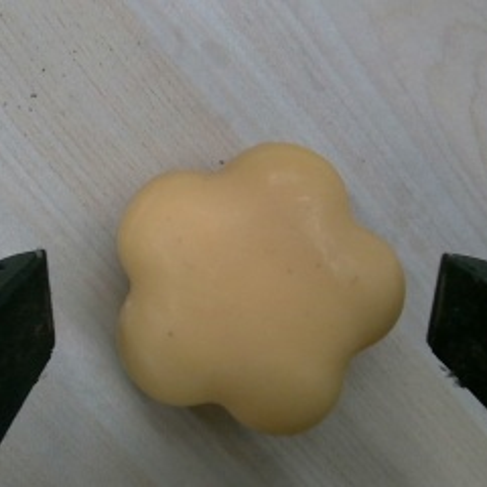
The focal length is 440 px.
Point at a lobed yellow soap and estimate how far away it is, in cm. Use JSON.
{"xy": [268, 281], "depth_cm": 9.1}
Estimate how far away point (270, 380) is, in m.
0.091
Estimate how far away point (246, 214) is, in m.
0.092
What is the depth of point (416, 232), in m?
0.128
